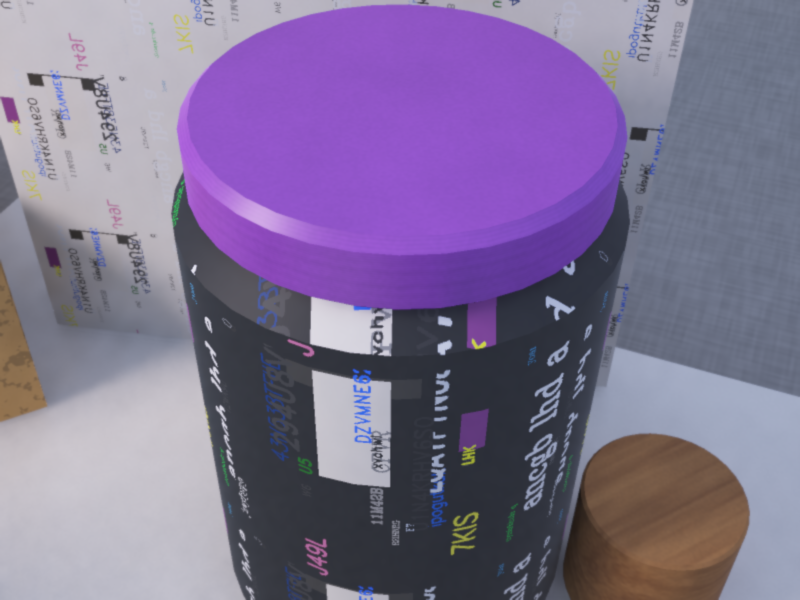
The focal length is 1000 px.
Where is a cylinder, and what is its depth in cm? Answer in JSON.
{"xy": [654, 522], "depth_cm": 22.9}
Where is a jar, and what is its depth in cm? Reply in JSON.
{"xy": [399, 297], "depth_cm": 15.5}
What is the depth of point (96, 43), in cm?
25.2
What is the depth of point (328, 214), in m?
0.153
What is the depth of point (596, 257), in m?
0.173
